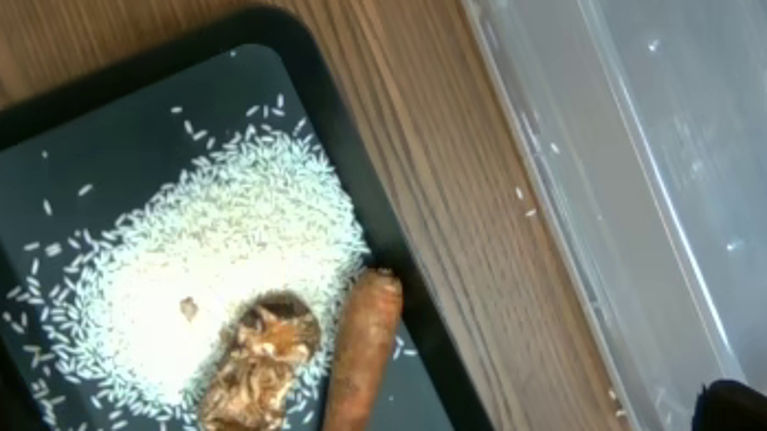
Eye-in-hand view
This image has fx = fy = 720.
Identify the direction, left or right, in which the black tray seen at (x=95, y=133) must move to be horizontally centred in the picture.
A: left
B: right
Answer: B
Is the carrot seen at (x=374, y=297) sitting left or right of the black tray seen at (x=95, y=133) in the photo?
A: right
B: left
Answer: A
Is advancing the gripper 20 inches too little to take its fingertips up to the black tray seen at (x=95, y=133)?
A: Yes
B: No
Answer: B
